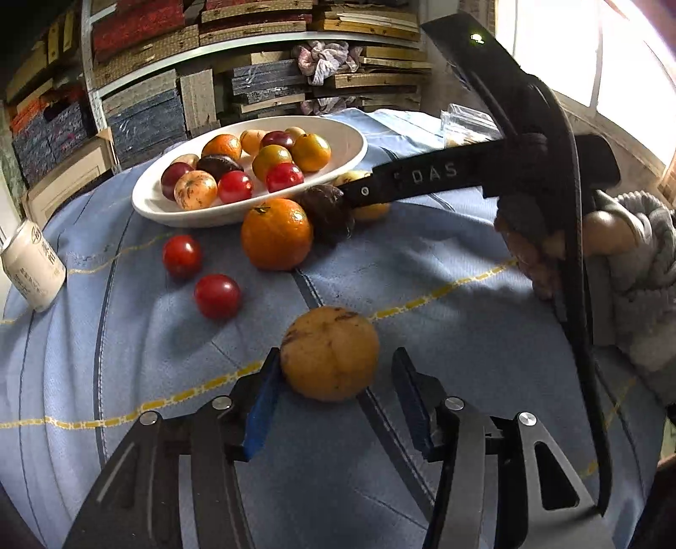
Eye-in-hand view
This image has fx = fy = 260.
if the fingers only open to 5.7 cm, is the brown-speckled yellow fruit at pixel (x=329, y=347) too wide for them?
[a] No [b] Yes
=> a
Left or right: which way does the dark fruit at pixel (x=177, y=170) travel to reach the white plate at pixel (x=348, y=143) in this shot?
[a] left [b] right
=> b
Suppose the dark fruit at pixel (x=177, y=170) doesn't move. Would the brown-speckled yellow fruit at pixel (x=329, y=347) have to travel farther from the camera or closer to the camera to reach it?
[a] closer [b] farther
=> b
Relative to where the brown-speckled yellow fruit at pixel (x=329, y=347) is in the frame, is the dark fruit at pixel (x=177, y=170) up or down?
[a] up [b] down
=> a
